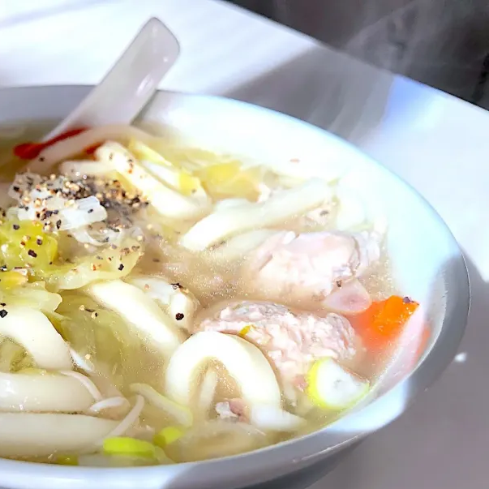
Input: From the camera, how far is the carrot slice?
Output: 31.3 centimetres
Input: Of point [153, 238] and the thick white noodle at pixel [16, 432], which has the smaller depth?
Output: the thick white noodle at pixel [16, 432]
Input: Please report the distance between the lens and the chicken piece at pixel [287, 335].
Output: 30.7 centimetres
